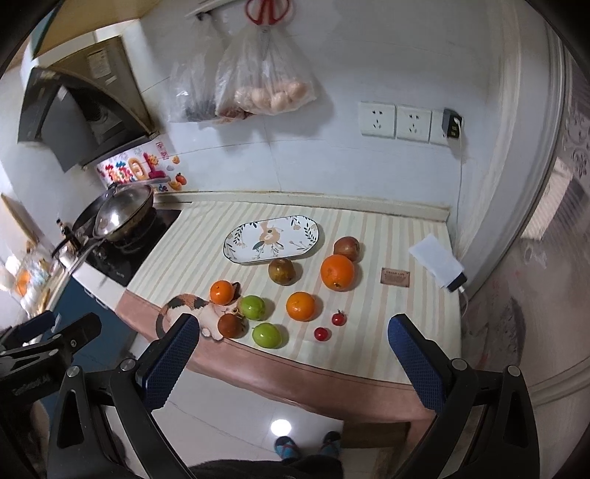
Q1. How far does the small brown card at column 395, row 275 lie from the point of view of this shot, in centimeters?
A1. 51.9

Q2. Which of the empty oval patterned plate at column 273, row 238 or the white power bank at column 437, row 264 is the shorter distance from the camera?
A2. white power bank

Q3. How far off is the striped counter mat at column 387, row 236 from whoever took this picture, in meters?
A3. 0.603

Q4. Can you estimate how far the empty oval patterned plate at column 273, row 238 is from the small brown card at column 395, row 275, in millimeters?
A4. 354

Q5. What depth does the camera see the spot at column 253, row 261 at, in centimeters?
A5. 60.2

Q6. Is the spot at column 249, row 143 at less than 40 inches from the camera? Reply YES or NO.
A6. YES

